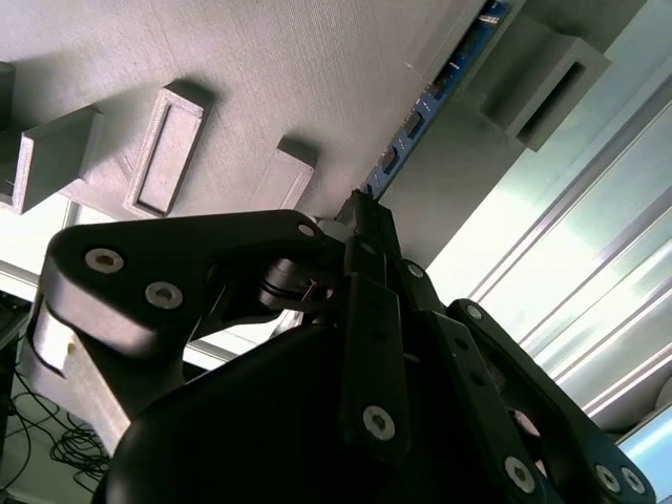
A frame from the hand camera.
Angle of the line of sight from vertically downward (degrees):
31
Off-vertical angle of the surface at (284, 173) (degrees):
79
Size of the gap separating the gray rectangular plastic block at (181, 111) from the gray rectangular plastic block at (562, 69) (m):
0.11
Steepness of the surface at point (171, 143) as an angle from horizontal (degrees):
3
